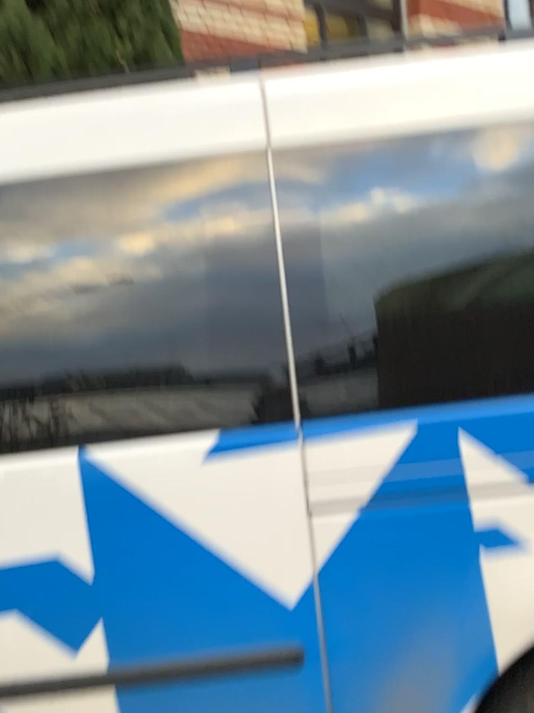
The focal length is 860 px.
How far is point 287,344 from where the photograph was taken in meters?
1.61

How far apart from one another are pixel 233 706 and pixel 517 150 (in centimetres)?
117

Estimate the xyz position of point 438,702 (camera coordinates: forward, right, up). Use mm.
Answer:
(1596, 309, -618)

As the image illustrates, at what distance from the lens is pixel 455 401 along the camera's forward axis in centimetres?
159

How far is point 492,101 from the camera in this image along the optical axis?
171 cm

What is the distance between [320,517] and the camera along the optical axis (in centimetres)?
159

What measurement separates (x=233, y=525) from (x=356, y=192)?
0.67 metres

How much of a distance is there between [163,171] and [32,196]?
0.88 feet

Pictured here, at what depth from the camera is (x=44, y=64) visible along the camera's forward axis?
3787mm

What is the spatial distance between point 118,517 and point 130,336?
330 millimetres

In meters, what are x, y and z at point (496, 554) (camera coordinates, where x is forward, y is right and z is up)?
(1.58, 0.41, -0.35)

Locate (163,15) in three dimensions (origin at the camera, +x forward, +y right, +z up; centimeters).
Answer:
(403, -49, 162)

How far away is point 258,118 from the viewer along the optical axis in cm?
173

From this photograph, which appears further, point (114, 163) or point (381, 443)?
point (114, 163)

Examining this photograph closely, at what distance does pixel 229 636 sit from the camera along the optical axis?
1597mm

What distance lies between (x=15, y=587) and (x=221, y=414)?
1.59 feet

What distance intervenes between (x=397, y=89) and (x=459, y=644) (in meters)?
1.08

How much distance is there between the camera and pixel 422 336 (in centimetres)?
158

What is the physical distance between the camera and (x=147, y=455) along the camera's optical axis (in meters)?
1.60
